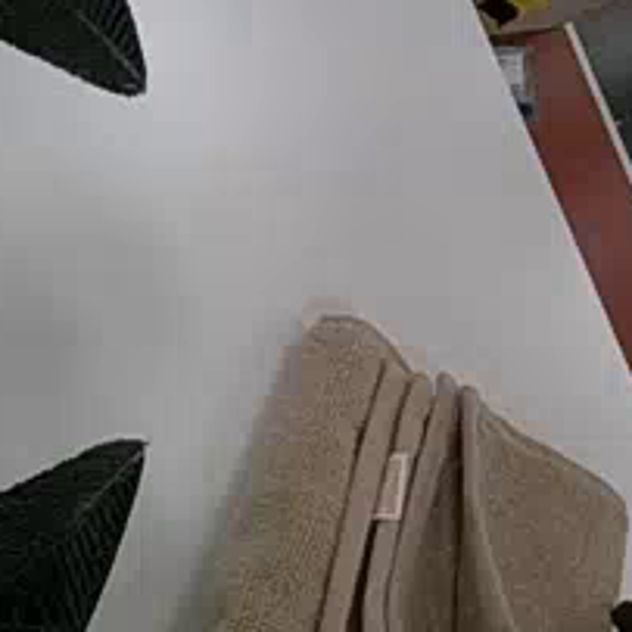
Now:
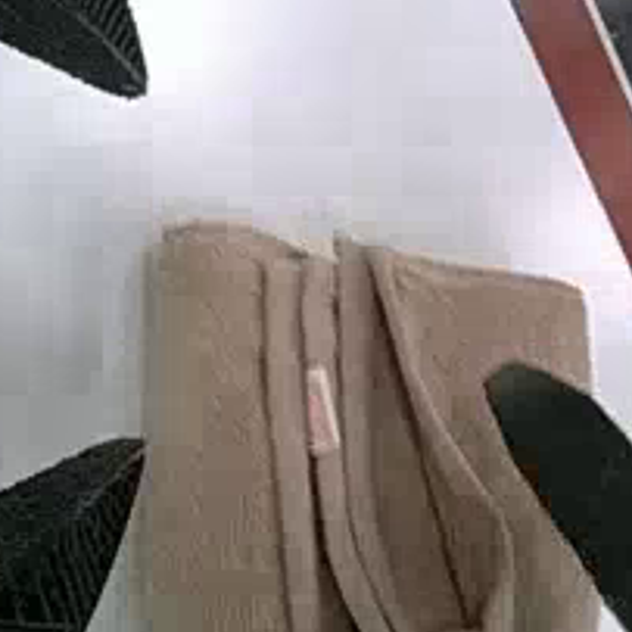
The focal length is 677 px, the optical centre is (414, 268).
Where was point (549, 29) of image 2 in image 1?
[556, 115]
